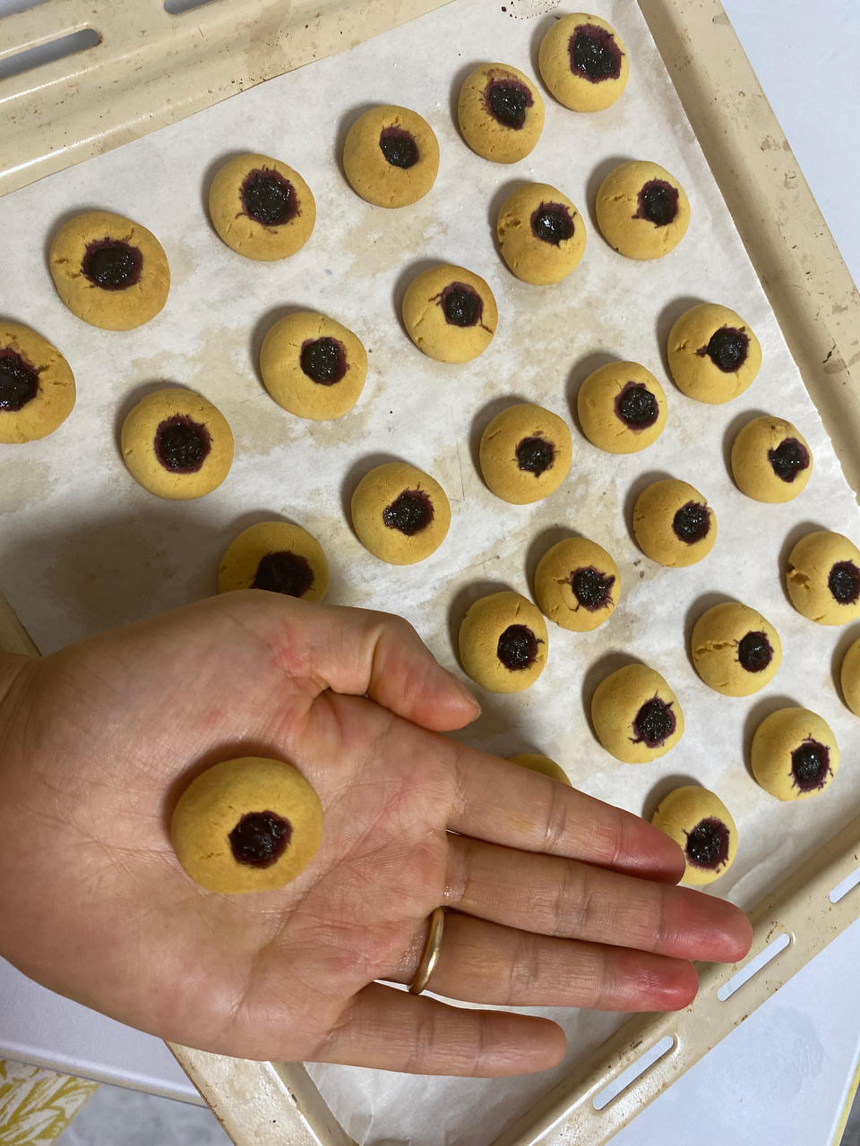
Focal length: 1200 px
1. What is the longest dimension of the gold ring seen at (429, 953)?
The estimate for the length of the gold ring seen at (429, 953) is 0.021m.
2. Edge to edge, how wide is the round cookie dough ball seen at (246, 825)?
The span of the round cookie dough ball seen at (246, 825) from edge to edge is 0.033m.
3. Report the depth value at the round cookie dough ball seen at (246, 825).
Relative to the camera, the round cookie dough ball seen at (246, 825) sits at a depth of 0.257m.
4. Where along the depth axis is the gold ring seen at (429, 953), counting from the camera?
Measured from the camera, the gold ring seen at (429, 953) is 0.282m away.
